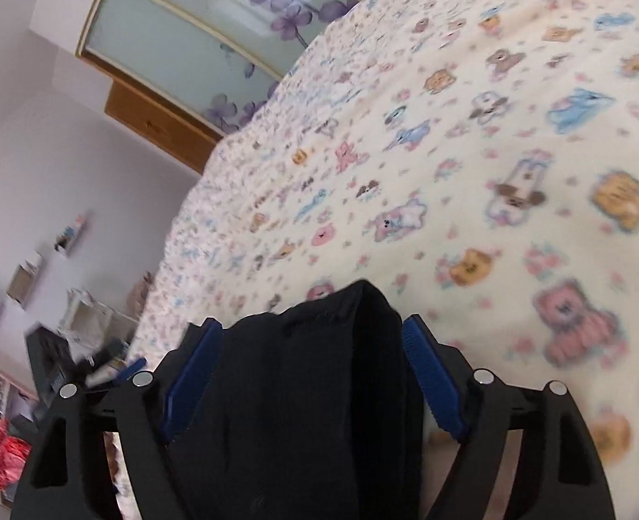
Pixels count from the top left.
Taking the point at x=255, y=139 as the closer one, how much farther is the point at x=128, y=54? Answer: 2.1 feet
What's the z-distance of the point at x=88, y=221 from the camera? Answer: 6.8 feet
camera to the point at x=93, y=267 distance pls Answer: 6.5 feet
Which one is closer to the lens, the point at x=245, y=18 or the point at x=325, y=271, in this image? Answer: the point at x=325, y=271
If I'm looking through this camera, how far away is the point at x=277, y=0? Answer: 4.2 feet
